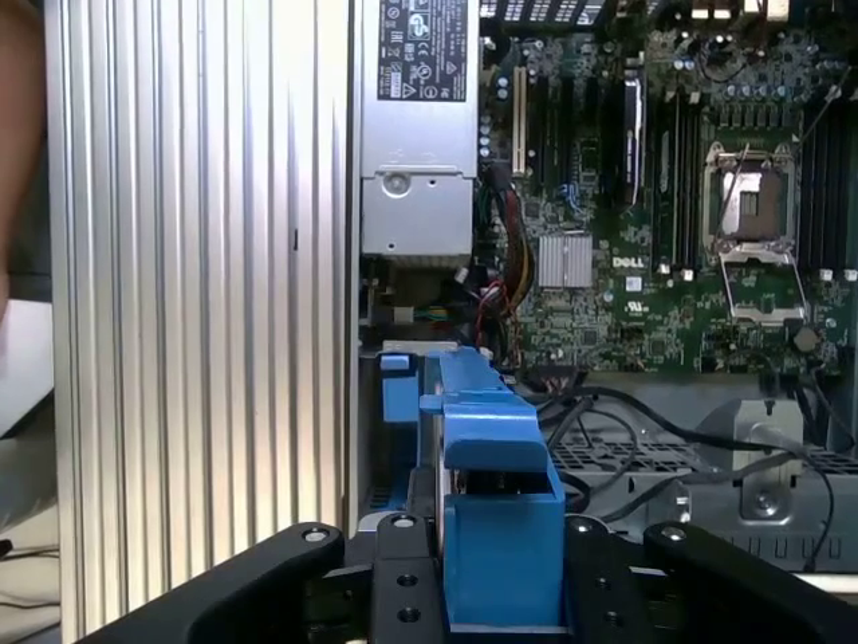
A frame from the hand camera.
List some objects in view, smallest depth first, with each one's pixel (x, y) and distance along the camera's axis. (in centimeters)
1. black cable: [775, 460]; 33.9 cm
2. black cable: [581, 503]; 37.3 cm
3. green motherboard: [656, 295]; 45.0 cm
4. black cable: [557, 409]; 45.0 cm
5. black cable: [590, 391]; 45.2 cm
6. black cable: [811, 428]; 45.2 cm
7. black cable: [582, 407]; 46.0 cm

